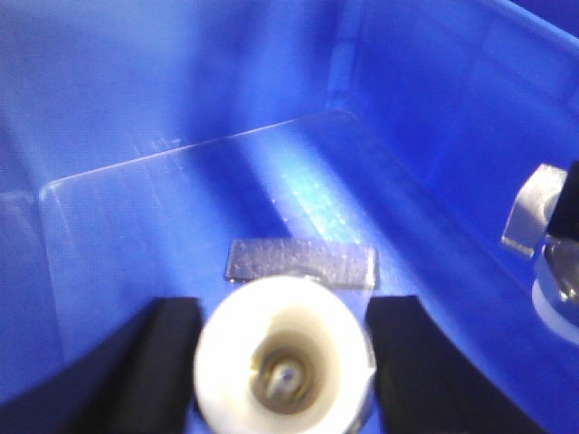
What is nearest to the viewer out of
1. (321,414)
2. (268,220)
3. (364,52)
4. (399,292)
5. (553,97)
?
(321,414)

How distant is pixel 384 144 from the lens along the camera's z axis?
41.3cm

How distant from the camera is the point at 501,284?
326 mm

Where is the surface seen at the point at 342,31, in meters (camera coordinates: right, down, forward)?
(0.056, -0.145, 0.394)

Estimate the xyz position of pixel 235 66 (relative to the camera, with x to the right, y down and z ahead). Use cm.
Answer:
(-3.5, -10.7, 36.9)

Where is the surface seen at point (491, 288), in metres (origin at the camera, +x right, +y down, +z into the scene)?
(0.154, 0.067, 0.324)

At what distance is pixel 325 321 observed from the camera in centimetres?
10.2

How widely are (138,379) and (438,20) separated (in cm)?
31.5

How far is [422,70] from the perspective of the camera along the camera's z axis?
0.344 metres

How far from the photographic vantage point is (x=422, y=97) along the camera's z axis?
0.353m

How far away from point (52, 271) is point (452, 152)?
0.990 ft

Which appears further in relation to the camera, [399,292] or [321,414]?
[399,292]

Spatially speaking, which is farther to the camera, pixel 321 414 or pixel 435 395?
pixel 321 414

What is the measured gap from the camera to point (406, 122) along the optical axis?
14.95 inches

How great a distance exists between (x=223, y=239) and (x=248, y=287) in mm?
231

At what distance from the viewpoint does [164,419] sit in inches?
3.01

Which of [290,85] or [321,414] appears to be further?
[290,85]

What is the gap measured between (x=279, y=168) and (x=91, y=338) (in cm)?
19.8

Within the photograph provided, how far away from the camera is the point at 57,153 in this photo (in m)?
0.351

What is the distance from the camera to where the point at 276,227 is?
13.73 inches

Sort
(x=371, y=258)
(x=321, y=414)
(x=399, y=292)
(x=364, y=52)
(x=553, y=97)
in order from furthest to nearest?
(x=364, y=52)
(x=399, y=292)
(x=553, y=97)
(x=371, y=258)
(x=321, y=414)

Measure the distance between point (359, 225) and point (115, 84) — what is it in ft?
0.706

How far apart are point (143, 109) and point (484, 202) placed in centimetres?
27.1
